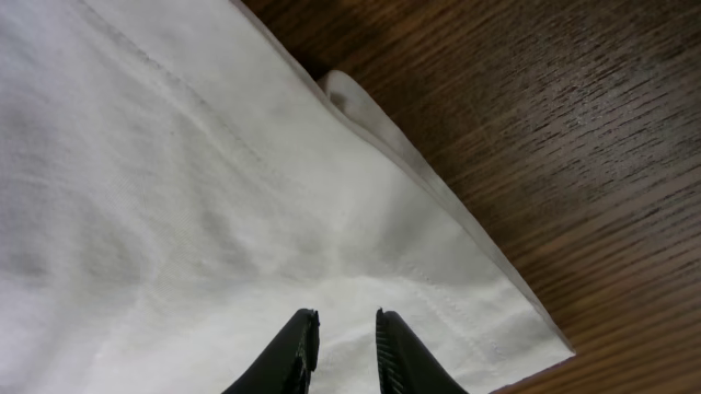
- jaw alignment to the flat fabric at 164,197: 2.1 inches to the left / 1.1 inches up
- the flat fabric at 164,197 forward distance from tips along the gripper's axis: 0.9 inches
